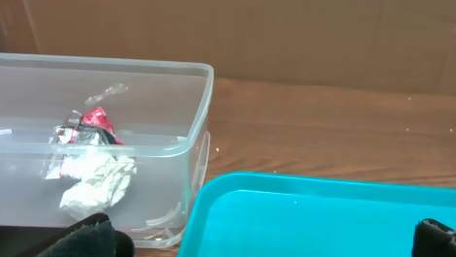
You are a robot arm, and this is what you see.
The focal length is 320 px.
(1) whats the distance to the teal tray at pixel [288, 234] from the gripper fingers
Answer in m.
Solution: ~0.219 m.
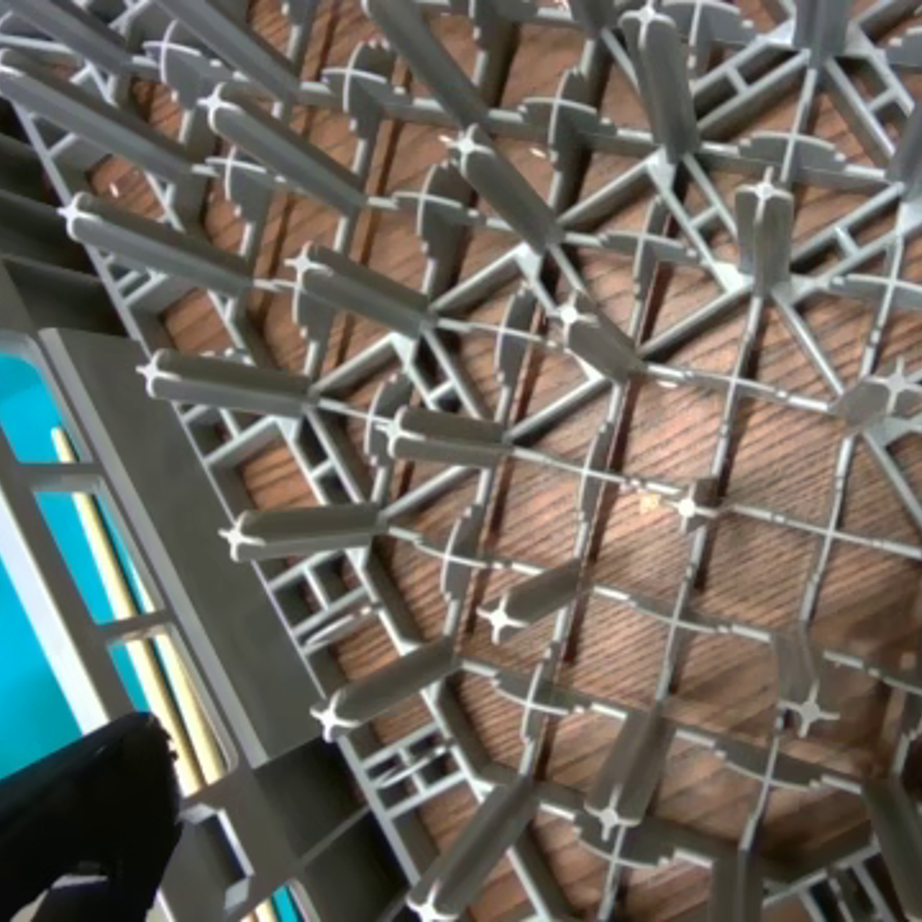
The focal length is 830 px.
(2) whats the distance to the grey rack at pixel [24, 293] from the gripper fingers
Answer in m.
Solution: ~0.274 m.
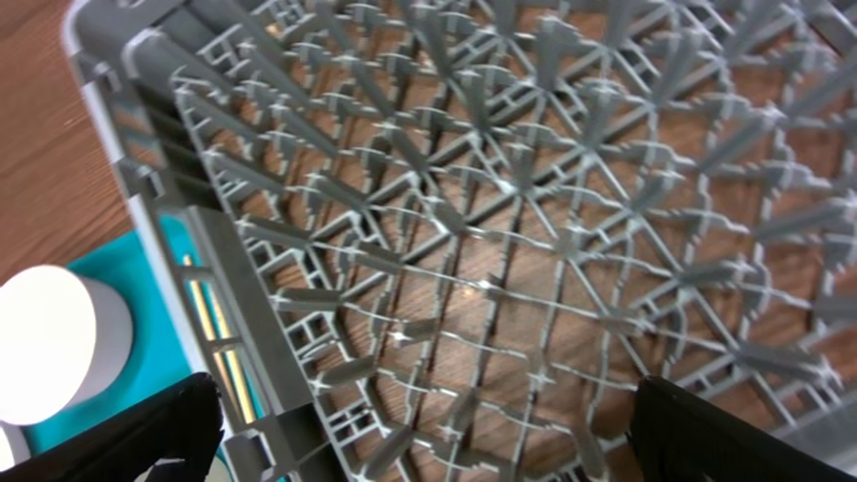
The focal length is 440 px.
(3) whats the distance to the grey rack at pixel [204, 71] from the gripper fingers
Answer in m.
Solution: ~0.341 m.
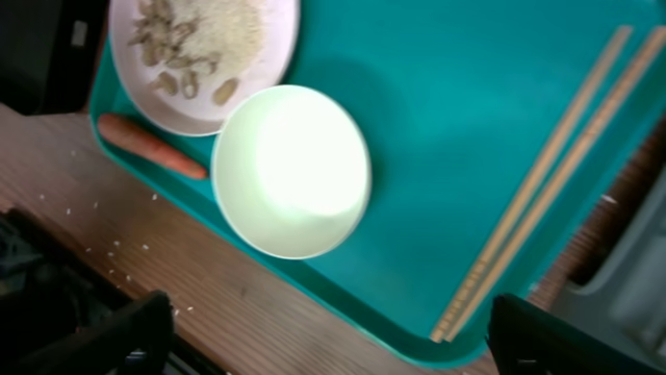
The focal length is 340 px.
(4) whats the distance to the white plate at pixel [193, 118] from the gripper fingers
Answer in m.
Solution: ~0.259 m.
